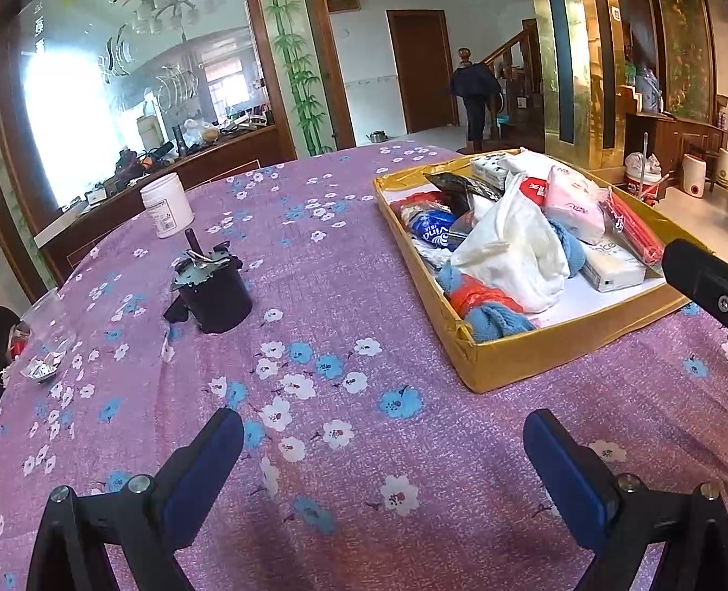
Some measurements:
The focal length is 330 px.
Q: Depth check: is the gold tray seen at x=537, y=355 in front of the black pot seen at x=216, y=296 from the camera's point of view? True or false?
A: true
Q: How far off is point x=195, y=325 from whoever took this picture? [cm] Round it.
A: Approximately 29cm.
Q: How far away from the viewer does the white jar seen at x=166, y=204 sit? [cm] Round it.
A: Maybe 53cm.
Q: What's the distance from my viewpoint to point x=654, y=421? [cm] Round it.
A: Approximately 12cm.
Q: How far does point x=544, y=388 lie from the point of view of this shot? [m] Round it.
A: About 0.17m from the camera.
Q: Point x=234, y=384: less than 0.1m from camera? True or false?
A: false
